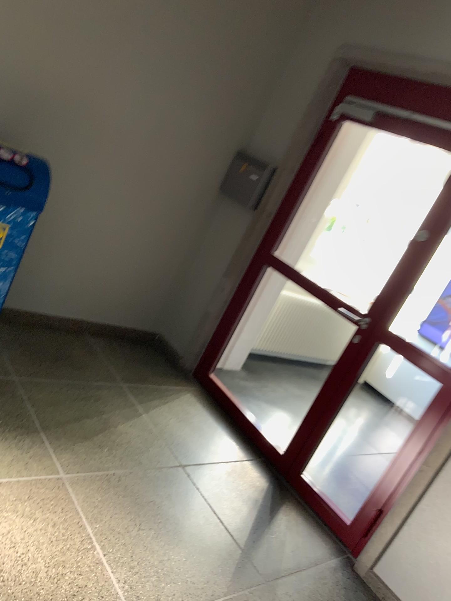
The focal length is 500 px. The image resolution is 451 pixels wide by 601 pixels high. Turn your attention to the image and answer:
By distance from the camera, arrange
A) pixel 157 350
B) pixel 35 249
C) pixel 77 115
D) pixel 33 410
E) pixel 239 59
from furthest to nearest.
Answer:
pixel 157 350
pixel 239 59
pixel 35 249
pixel 77 115
pixel 33 410

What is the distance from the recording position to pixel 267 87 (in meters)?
3.54

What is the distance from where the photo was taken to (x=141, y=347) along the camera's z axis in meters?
3.78

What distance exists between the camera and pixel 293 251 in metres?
4.10

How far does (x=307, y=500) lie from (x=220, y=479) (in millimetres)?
523

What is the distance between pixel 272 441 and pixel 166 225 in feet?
5.92

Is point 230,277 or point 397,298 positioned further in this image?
point 230,277

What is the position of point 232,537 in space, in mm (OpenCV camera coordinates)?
(27, 1101, 2316)

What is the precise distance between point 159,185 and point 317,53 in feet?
4.51

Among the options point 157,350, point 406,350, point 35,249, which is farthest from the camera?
point 157,350

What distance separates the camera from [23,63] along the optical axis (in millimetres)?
2607

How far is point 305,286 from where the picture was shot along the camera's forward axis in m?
2.98

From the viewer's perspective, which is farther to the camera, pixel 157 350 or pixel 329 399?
pixel 157 350

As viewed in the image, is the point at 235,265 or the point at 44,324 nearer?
the point at 44,324

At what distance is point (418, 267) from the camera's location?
267cm

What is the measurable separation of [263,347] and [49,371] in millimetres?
2233

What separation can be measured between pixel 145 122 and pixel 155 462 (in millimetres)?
2028

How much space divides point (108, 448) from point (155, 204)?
1.71m

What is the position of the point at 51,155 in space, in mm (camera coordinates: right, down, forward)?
(-1012, -832, 2906)

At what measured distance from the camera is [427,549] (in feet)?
7.62

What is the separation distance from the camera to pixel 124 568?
1883 millimetres

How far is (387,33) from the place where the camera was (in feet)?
9.89

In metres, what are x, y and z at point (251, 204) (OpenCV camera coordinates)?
(0.17, -0.67, 3.54)
